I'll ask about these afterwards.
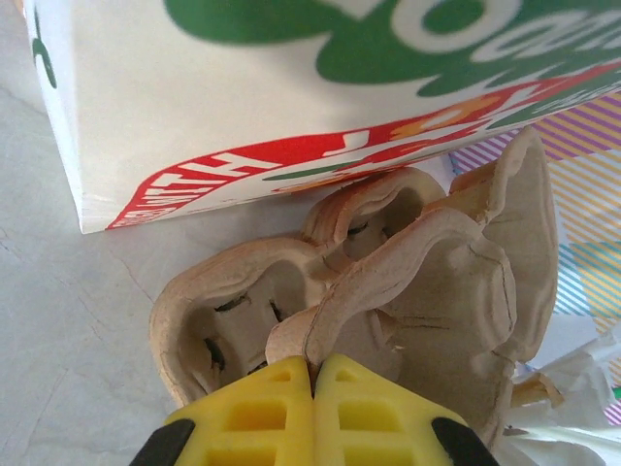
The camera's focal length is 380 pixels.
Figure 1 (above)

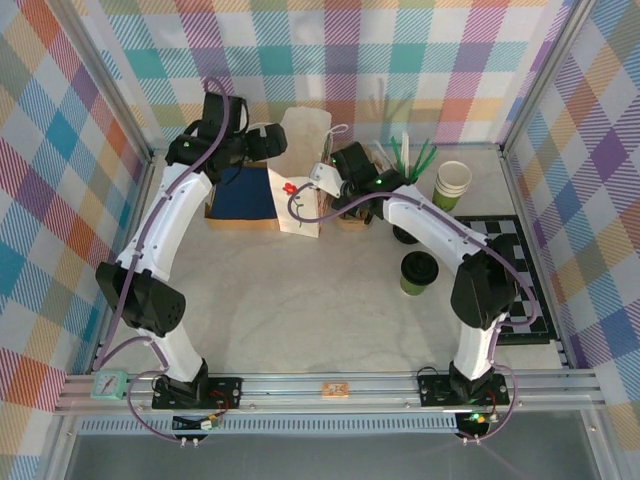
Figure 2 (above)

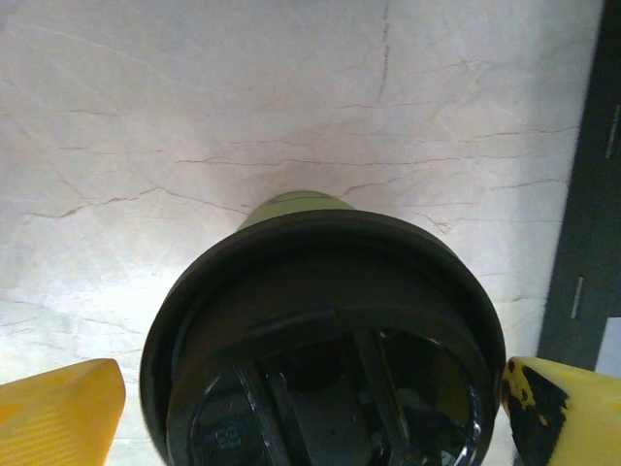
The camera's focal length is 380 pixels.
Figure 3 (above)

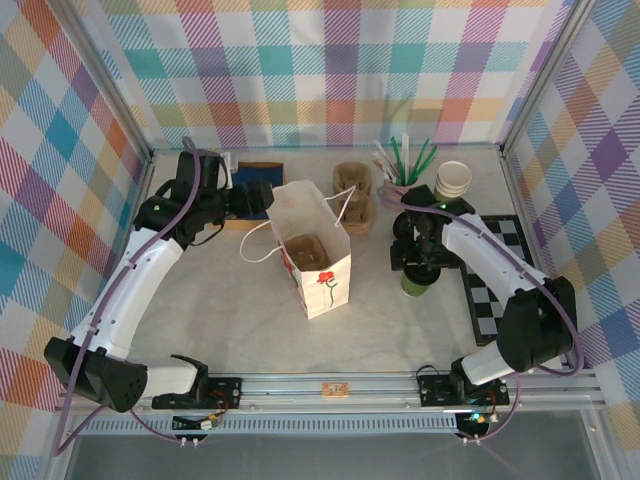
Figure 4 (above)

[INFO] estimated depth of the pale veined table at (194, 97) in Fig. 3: 17.2 centimetres
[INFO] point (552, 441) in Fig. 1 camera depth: 17.1 centimetres
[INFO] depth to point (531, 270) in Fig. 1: 17.1 centimetres
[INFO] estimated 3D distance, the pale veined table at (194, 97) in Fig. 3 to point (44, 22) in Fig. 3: 6.8 centimetres
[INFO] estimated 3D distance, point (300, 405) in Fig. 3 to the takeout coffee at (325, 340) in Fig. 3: 1.8 centimetres
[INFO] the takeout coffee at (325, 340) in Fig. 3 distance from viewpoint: 7.3 centimetres
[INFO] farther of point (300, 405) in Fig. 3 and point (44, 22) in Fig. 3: point (44, 22) in Fig. 3
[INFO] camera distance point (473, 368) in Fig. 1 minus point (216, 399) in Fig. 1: 9.8 centimetres
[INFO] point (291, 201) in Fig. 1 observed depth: 31.0 centimetres
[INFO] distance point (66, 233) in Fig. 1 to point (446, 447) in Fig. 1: 24.1 centimetres
